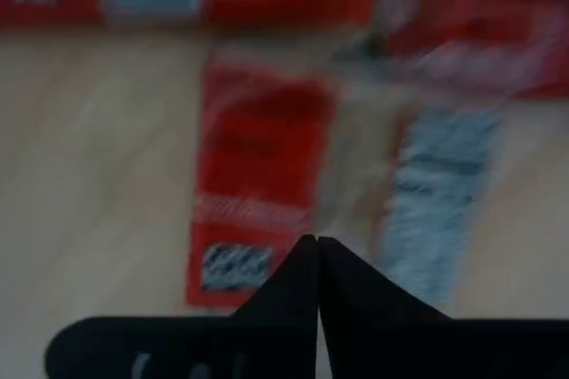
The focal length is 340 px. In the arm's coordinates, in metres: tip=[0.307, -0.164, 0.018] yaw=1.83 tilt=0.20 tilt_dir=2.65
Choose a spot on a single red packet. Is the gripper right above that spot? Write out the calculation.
Single red packet: at (255, 200)
Where the gripper would land: (302, 224)
Gap right in the picture ≈ -0.019 m
Gap up in the picture ≈ 0.010 m
Picture right, in the arm's axes = (cos(yaw), sin(yaw)) = (cos(1.83), sin(1.83)) = (-0.256, 0.967)
Picture up, in the arm's axes = (-sin(yaw), cos(yaw)) = (-0.967, -0.256)
Move = gap right × picture right + gap up × picture up = -0.019 × (-0.256, 0.967) + 0.010 × (-0.967, -0.256) = (-0.005, -0.021) m
Target = tip + move = (0.307, -0.164) + (-0.005, -0.021) = (0.302, -0.185) m
Distance to move = √((-0.005)² + (-0.021)²) = 0.022 m
Lined up (within 0.02 m)? 0.022 ≥ 0.02, so no
